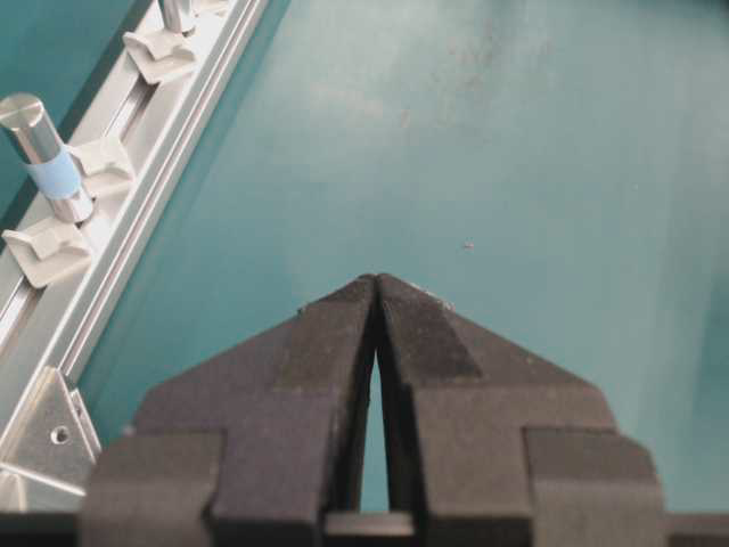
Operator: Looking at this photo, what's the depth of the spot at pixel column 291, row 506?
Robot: Measured from the camera, the spot at pixel column 291, row 506 is 0.065 meters away.
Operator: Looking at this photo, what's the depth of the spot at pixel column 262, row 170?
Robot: Measured from the camera, the spot at pixel column 262, row 170 is 0.275 meters away.
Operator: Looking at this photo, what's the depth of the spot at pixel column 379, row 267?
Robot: Measured from the camera, the spot at pixel column 379, row 267 is 0.260 meters away.
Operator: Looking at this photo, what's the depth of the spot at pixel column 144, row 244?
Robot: Measured from the camera, the spot at pixel column 144, row 244 is 0.253 meters away.
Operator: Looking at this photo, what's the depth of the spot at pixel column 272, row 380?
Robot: Measured from the camera, the spot at pixel column 272, row 380 is 0.085 meters away.
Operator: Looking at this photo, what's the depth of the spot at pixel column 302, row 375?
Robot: Measured from the camera, the spot at pixel column 302, row 375 is 0.087 meters away.
